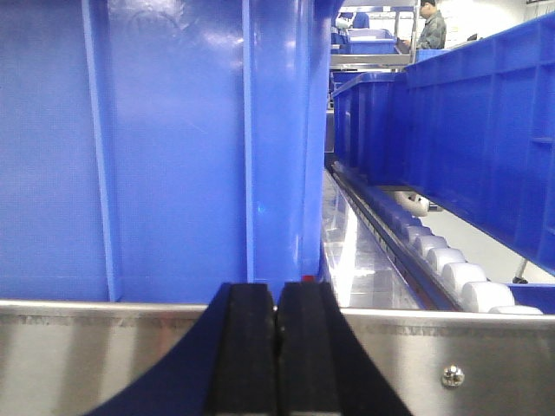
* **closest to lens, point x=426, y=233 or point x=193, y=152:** point x=193, y=152
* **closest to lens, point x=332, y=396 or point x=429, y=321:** point x=332, y=396
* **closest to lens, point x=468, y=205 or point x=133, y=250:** point x=133, y=250
